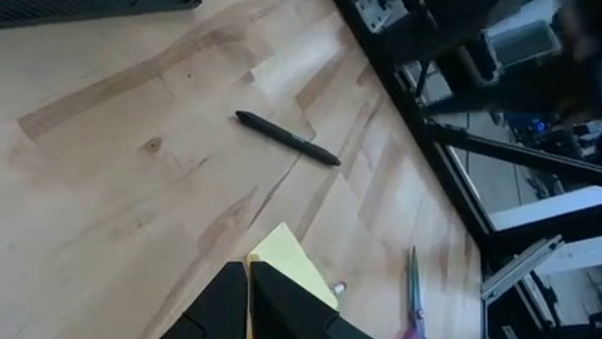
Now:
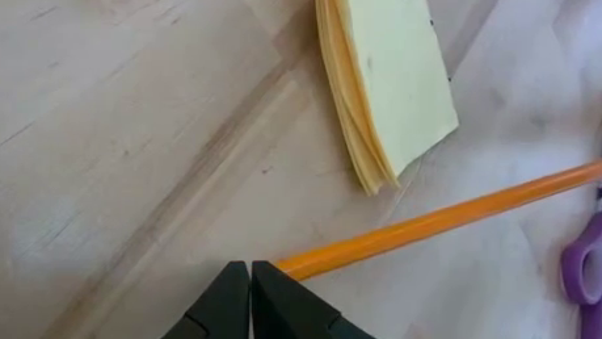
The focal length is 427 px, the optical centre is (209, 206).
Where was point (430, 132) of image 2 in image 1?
hidden
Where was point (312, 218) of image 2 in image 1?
hidden
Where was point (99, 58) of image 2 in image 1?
[122, 258]
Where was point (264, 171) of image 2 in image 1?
hidden
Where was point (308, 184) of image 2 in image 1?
hidden
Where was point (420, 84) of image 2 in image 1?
[274, 258]
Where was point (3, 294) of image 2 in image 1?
out of view
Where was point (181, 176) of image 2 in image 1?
[157, 309]
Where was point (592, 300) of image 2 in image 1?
out of view
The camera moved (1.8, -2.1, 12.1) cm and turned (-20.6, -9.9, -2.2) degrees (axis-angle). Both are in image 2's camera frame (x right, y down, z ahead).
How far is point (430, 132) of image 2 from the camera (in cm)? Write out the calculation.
Same point in image 1: hidden, so can't triangulate
Depth by eye ≈ 16.0 cm
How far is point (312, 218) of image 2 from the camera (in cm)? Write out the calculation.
Same point in image 1: hidden, so can't triangulate
Depth by eye ≈ 12.3 cm
